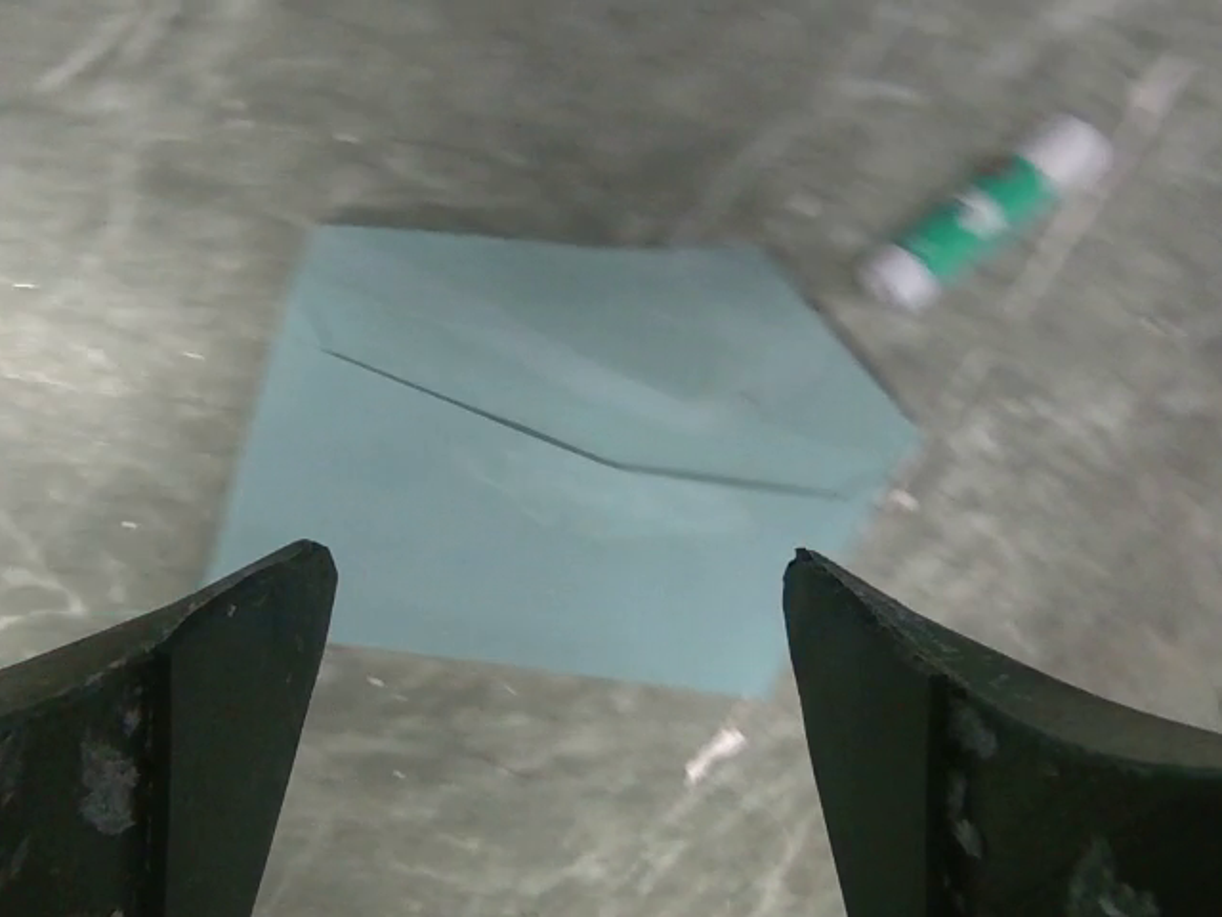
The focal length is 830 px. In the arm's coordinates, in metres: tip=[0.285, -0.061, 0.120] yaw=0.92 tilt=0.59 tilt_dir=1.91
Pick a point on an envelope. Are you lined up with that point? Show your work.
Envelope: at (566, 428)
Spot straight below the gripper: (442, 384)
Offset right in the picture: about 0.038 m
Offset up in the picture: about -0.017 m
Picture right, in the arm's axes = (cos(yaw), sin(yaw)) = (cos(0.92), sin(0.92)) = (0.606, 0.796)
Picture up, in the arm's axes = (-sin(yaw), cos(yaw)) = (-0.796, 0.606)
Move = offset right * picture right + offset up * picture up = 0.038 * (0.606, 0.796) + (-0.017) * (-0.796, 0.606) = (0.037, 0.020) m
Target = tip + move = (0.285, -0.061) + (0.037, 0.020) = (0.322, -0.041) m
Distance to move = sqrt(0.037^2 + 0.020^2) = 0.042 m
Lined up (within 0.02 m)? 0.042 >= 0.02, so no
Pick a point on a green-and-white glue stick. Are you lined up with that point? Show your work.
Green-and-white glue stick: at (1060, 161)
Spot straight below the gripper: (442, 384)
Offset right in the picture: about 0.196 m
Offset up in the picture: about 0.063 m
Picture right, in the arm's axes = (cos(yaw), sin(yaw)) = (cos(0.92), sin(0.92)) = (0.606, 0.796)
Picture up, in the arm's axes = (-sin(yaw), cos(yaw)) = (-0.796, 0.606)
Move = offset right * picture right + offset up * picture up = 0.196 * (0.606, 0.796) + 0.063 * (-0.796, 0.606) = (0.069, 0.194) m
Target = tip + move = (0.285, -0.061) + (0.069, 0.194) = (0.354, 0.133) m
Distance to move = sqrt(0.069^2 + 0.194^2) = 0.206 m
Lined up (within 0.02 m)? 0.206 >= 0.02, so no
